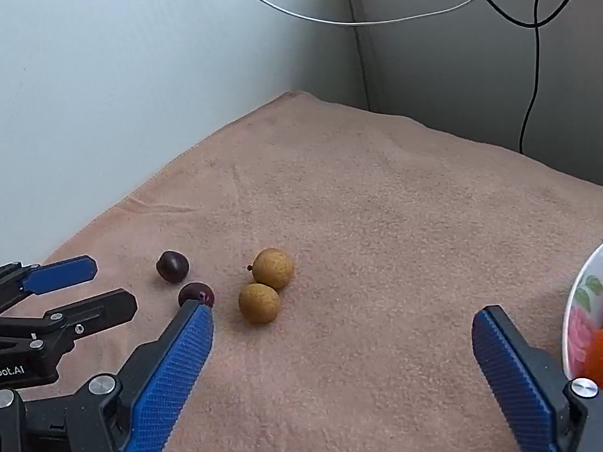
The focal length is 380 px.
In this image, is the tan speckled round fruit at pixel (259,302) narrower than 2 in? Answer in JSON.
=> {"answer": true}
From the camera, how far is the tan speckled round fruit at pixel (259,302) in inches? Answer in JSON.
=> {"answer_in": 8.7}
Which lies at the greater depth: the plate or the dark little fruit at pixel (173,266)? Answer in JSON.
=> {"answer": "dark little fruit"}
